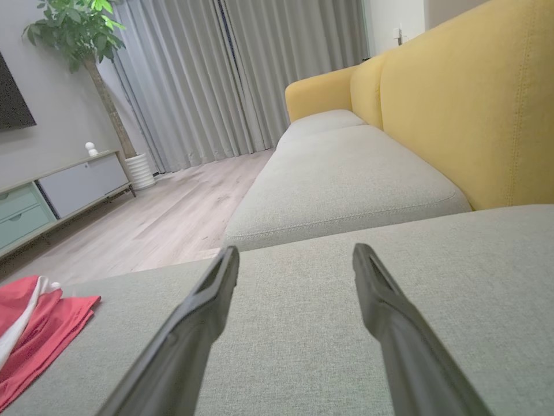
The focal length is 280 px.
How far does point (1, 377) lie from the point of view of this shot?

30 cm.

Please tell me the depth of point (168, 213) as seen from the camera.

217 cm.

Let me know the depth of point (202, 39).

341 cm.

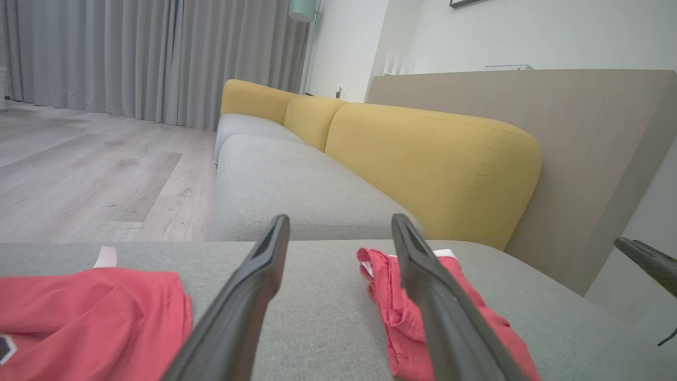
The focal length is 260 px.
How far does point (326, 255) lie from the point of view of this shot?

39 cm.

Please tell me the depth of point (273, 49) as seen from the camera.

317 cm.

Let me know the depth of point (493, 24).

129 cm.

